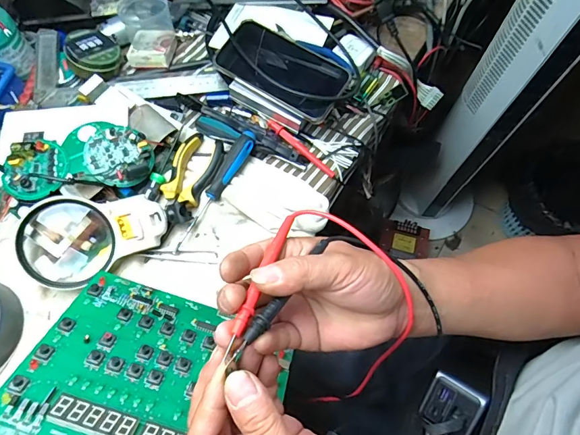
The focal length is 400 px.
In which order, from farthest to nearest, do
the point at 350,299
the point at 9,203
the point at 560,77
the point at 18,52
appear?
the point at 560,77
the point at 18,52
the point at 9,203
the point at 350,299

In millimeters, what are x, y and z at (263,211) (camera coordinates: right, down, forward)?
(-30, -7, 461)

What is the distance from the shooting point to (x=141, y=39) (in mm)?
545

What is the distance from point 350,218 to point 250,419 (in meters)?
0.851

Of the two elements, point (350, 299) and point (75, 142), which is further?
point (75, 142)

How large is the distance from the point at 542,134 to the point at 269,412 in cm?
126.5

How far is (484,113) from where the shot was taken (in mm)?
803

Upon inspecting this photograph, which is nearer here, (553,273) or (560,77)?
(553,273)

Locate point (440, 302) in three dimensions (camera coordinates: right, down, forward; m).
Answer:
(0.120, 0.068, 0.319)

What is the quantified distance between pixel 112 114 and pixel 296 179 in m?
0.232

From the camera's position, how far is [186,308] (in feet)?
1.354

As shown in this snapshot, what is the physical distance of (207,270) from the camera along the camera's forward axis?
45.0 centimetres

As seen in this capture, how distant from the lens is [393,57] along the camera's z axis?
0.534m

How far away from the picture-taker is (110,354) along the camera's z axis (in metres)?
0.351

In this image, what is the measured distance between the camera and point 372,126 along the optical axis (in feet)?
1.758

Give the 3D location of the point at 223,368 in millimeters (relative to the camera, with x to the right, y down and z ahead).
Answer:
(-39, 87, 232)

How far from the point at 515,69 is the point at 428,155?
237 mm

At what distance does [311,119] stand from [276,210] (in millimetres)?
116

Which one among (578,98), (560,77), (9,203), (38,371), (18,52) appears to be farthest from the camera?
(578,98)

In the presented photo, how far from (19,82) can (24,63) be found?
0.040 metres

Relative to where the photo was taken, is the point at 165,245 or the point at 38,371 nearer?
the point at 38,371

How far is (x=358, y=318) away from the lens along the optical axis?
0.965ft

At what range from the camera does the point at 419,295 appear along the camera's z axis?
307mm
